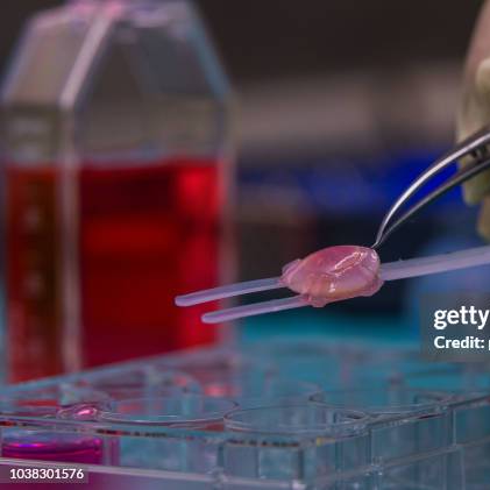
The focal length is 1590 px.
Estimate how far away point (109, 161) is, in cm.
42.5
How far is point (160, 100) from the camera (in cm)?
43.8
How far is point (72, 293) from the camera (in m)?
0.418
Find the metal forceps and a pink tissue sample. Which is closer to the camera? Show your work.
Metal forceps: at (483, 154), depth ≈ 31.2 cm
Pink tissue sample: at (334, 274), depth ≈ 27.3 cm
Depths: 27.3 < 31.2
Answer: pink tissue sample
